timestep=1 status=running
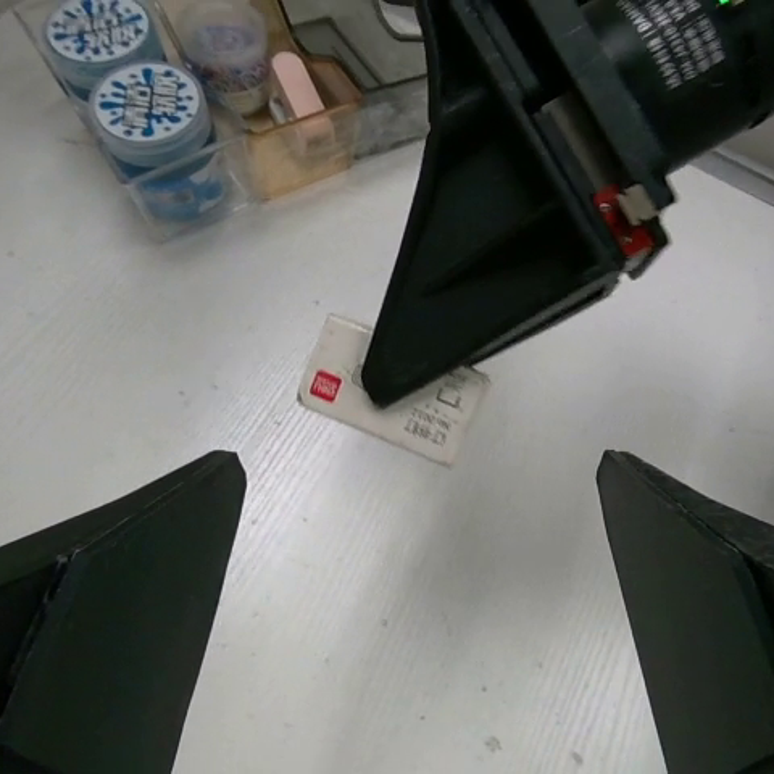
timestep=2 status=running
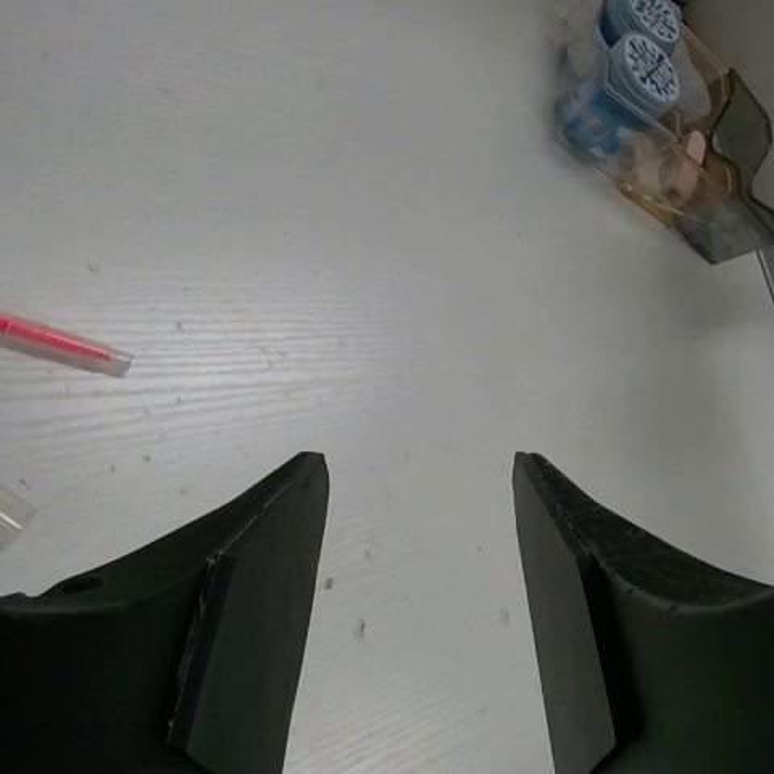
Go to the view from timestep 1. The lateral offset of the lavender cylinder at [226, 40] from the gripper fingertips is 139 millimetres to the left.
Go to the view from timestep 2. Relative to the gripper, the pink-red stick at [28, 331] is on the left.
